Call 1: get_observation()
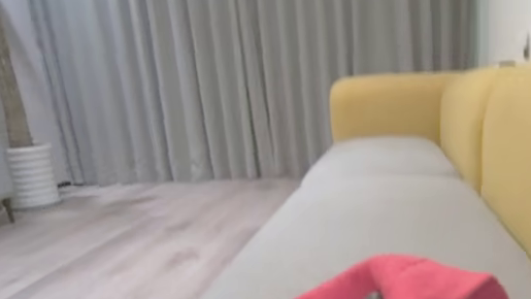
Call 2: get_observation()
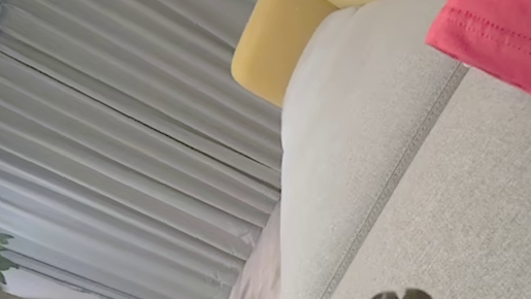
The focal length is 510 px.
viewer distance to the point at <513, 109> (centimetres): 27
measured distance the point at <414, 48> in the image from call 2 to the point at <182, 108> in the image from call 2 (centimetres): 324
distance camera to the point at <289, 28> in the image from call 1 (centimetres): 370
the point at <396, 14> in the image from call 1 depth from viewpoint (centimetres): 355
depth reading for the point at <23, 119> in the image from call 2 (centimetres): 387
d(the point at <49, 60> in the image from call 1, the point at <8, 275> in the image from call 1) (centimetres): 223
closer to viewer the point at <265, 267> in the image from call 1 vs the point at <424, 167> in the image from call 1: point at <265, 267> in the image from call 1
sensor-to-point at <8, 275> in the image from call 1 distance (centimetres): 214
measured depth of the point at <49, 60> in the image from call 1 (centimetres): 405
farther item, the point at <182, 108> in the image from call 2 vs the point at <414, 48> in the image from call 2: point at <182, 108> in the image from call 2
